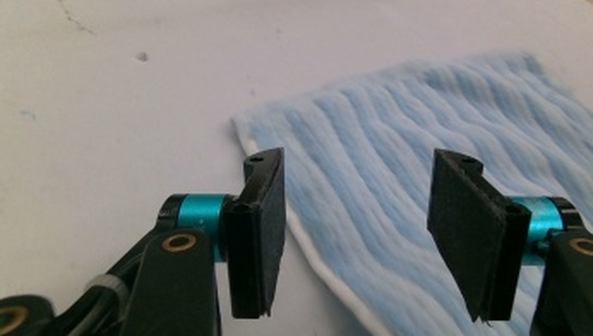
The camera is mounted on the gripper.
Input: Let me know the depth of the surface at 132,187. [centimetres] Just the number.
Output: 15.2
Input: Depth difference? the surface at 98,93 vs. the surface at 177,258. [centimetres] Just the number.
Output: 11.0
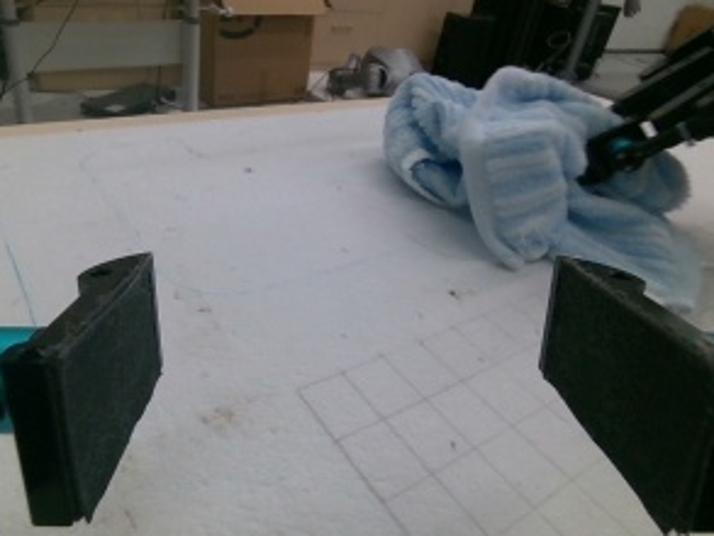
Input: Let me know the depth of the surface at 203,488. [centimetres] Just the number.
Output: 14.8
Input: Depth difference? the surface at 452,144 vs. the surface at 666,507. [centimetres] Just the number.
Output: 23.6
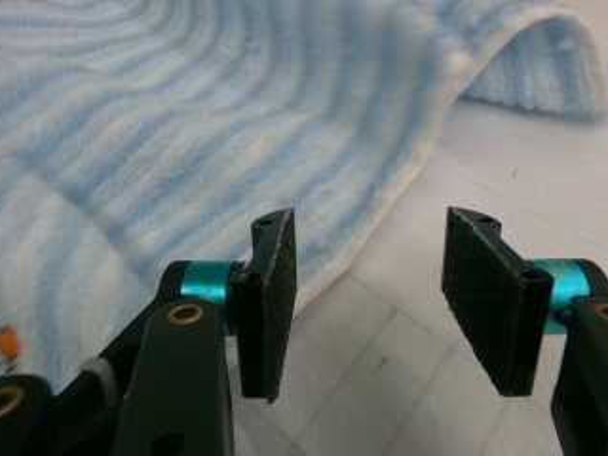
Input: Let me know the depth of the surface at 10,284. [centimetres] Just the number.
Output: 14.1
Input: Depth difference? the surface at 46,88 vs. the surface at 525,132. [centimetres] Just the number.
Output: 3.1
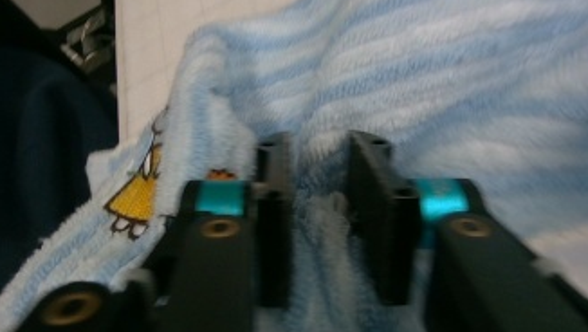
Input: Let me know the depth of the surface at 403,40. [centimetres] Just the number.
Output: 11.7
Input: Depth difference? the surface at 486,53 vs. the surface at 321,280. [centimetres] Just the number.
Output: 3.1
